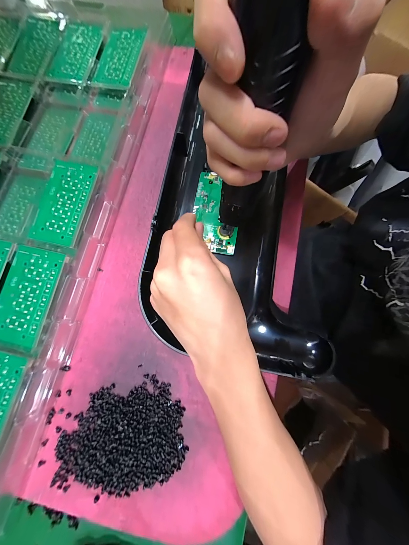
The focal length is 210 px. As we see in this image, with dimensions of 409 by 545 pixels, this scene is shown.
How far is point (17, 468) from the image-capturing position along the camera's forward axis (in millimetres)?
219

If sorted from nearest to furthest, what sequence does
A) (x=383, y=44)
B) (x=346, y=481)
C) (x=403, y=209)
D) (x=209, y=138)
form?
1. (x=209, y=138)
2. (x=346, y=481)
3. (x=403, y=209)
4. (x=383, y=44)

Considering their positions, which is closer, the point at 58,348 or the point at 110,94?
the point at 58,348

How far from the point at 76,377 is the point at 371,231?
45.6 cm

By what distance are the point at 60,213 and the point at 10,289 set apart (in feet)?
0.339

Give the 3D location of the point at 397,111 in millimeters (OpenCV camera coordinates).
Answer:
(213, -179, 227)

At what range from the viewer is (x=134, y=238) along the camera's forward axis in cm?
26.9

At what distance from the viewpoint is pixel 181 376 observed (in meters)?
0.239

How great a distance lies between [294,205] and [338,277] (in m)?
0.185

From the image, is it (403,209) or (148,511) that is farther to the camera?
(403,209)

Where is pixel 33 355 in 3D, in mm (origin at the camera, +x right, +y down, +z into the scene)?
(-184, 88, 226)

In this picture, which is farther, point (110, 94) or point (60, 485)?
point (110, 94)

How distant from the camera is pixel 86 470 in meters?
0.217

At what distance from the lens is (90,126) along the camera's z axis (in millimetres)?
290

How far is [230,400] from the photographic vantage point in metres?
0.168

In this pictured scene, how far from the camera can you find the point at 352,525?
0.586 ft

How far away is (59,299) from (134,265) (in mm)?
90

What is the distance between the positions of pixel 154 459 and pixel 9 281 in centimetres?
25.0

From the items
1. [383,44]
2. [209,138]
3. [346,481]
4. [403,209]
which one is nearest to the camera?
[209,138]

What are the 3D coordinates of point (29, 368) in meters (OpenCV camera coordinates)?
(-0.186, 0.101, 0.223)

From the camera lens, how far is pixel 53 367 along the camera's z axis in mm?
235

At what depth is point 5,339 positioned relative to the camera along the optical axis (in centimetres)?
22.7

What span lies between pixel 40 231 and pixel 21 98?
0.214 m
